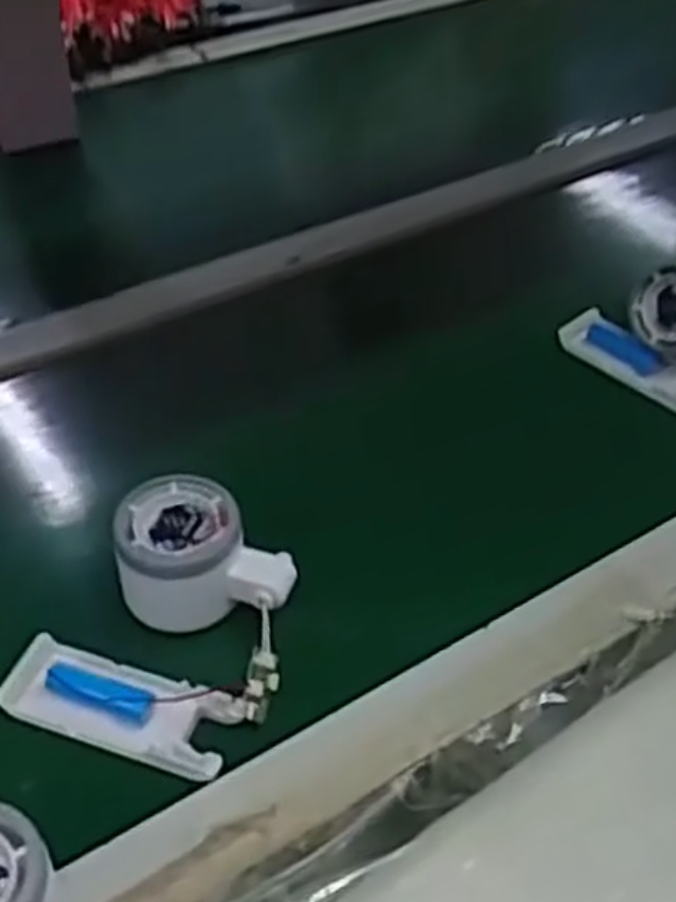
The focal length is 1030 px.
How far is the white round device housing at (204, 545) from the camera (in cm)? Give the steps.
Edges: (114, 555), (292, 557)
True size ≈ 8.5 cm
Size in the image = √((292 − 114)² + (557 − 555)²) = 178 px
Distance = focal length × true size / size in the image = 1030 × 8.5 / 178 = 49.2 cm
